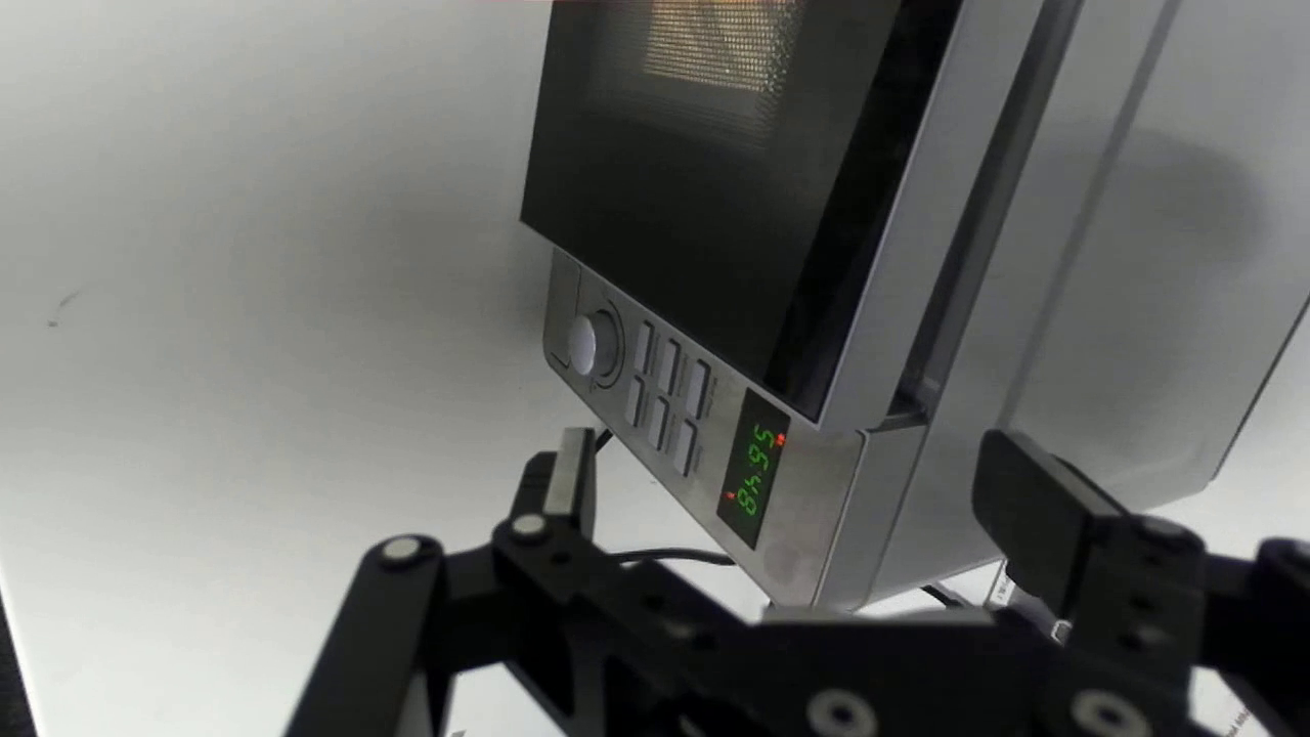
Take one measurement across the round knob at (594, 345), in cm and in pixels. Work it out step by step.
True size ≈ 3.1 cm
Edge pixels: (594, 312), (594, 376)
Size in the image = 376 - 312 = 64 px
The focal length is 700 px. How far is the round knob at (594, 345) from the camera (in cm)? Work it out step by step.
Distance from the camera = focal length · true size / size in the image = 700 · 3.1 / 64 = 33.9 cm
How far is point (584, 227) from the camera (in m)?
0.316
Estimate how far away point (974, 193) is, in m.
0.200
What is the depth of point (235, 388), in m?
0.355
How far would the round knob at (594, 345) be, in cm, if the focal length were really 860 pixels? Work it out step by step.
Distance from the camera = focal length · true size / size in the image = 860 · 3.1 / 64 = 41.7 cm
